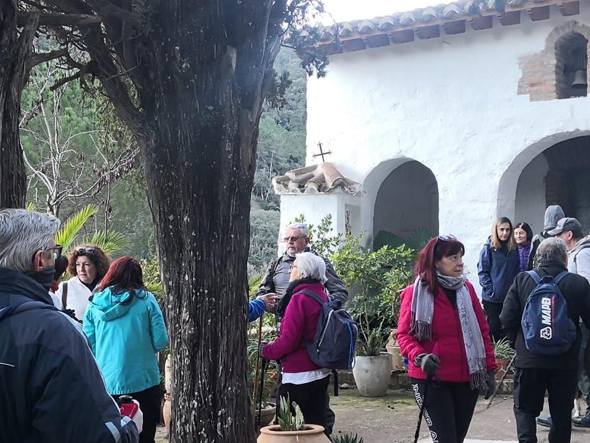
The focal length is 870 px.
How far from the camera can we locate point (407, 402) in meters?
10.00

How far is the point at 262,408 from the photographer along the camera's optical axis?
22.7ft

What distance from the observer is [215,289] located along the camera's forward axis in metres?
4.66

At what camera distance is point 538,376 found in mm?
6125

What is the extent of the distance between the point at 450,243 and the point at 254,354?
3981mm

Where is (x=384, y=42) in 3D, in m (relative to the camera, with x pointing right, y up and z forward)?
(1.28, 2.56, 12.72)

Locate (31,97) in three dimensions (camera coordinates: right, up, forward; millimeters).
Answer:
(-4812, 2247, 15858)

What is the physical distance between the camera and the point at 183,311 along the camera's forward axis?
184 inches

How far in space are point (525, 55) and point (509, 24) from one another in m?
0.46

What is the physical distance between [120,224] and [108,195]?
659cm

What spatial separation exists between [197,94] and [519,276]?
298cm

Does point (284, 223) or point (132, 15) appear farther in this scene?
point (284, 223)

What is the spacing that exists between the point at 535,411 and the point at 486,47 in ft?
23.5

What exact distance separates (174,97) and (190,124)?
0.57 ft

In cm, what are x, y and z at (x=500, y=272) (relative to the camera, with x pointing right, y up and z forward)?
(226, -57, 959)

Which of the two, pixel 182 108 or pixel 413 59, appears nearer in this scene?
pixel 182 108

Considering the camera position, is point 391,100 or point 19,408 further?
point 391,100

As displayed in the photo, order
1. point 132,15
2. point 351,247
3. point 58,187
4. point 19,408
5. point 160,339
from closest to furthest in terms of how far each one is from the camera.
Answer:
point 19,408 < point 132,15 < point 160,339 < point 351,247 < point 58,187

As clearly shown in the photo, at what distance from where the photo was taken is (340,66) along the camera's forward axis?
13.4m

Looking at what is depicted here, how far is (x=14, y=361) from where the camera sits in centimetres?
240

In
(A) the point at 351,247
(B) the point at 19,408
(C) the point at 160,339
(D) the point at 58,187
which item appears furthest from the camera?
(D) the point at 58,187

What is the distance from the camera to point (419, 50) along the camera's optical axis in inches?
500

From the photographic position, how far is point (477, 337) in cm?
528
